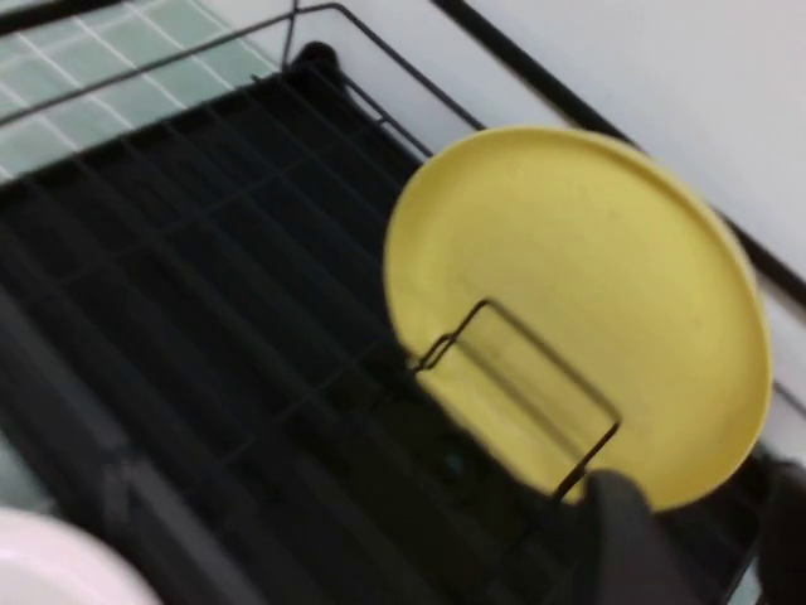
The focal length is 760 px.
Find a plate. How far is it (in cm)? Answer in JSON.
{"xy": [558, 226], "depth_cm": 37.9}
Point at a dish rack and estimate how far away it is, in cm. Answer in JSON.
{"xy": [214, 402], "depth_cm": 39.3}
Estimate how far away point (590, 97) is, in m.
0.464
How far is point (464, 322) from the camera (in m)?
0.430
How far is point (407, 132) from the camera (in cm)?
55.8
